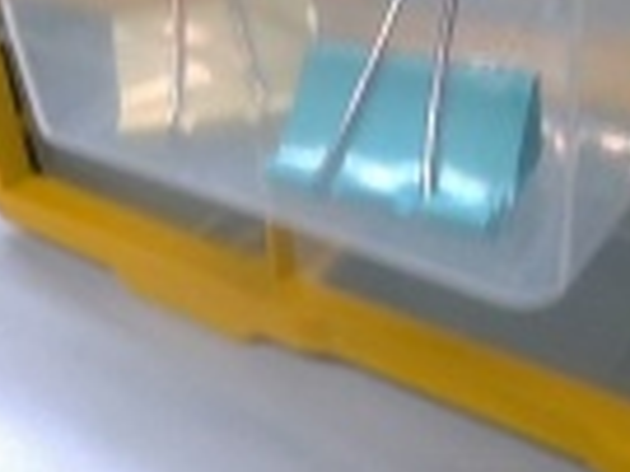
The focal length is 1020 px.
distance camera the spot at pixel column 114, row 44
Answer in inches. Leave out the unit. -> 7.4
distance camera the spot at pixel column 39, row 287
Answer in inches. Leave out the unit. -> 14.3
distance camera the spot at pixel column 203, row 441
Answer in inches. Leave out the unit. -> 11.8
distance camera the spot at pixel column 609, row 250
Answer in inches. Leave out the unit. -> 9.8
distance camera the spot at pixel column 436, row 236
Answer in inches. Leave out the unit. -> 6.4
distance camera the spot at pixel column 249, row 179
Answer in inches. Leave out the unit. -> 7.2
